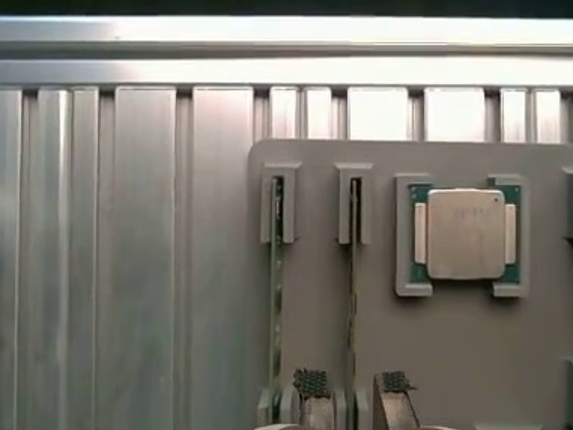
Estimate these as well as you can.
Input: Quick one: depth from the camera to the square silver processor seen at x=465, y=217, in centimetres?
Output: Its depth is about 28.3cm.
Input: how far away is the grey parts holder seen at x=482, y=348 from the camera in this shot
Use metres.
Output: Roughly 0.294m from the viewpoint.
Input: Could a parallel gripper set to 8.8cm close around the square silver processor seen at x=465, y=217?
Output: yes
